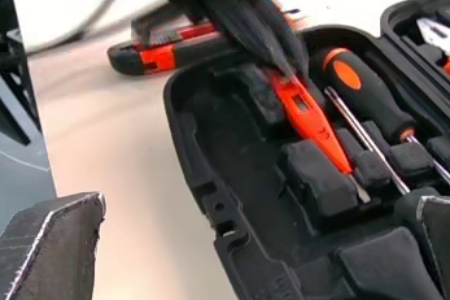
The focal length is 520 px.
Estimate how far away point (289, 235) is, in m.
0.25
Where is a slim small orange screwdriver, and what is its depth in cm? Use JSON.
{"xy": [302, 116], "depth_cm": 28.8}
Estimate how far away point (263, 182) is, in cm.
27.9
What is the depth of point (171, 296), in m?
0.25
